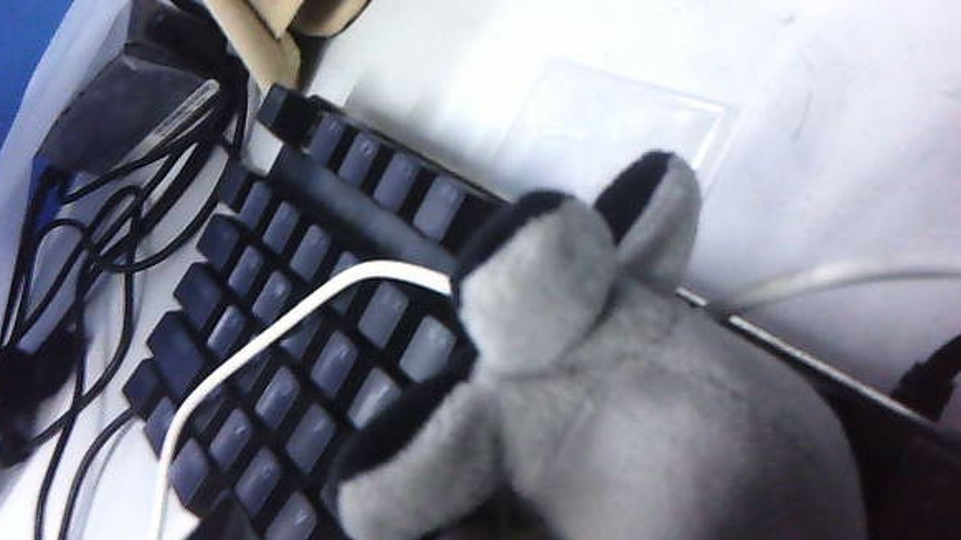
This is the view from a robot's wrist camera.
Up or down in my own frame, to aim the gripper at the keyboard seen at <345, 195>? down
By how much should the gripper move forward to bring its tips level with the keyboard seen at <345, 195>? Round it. 0.13m
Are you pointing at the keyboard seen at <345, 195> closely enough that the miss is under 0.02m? no
